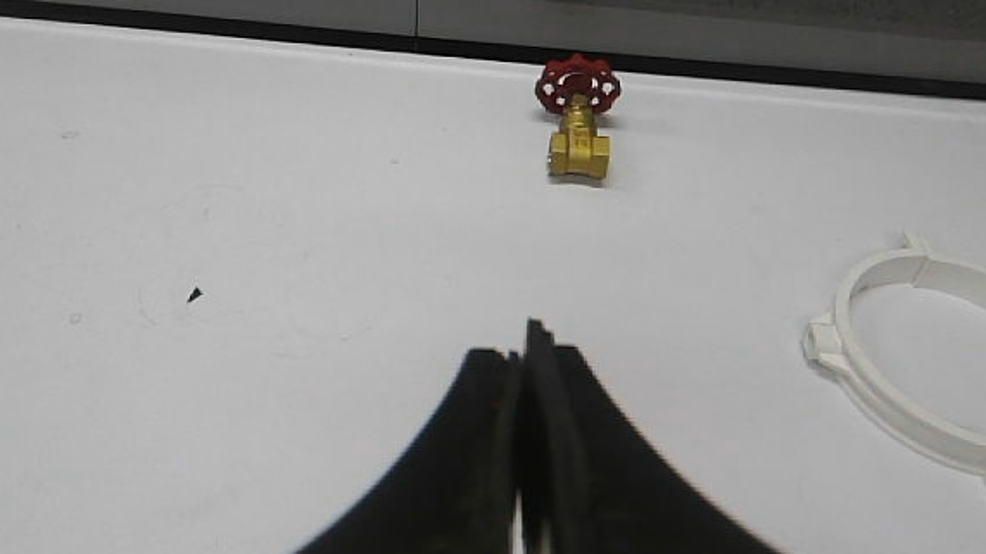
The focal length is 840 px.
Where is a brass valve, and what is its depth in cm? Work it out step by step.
Location: (577, 87)
Edges: (572, 173), (581, 56)
Span in the image = √((581 - 572)² + (173 - 56)²) = 117 px
Actual span ≈ 7.1 cm
Distance = focal length · actual span / span in the image = 840 · 7.1 / 117 = 51.0 cm
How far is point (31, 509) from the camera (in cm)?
32.4
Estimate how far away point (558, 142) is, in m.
0.485
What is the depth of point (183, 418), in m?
0.358
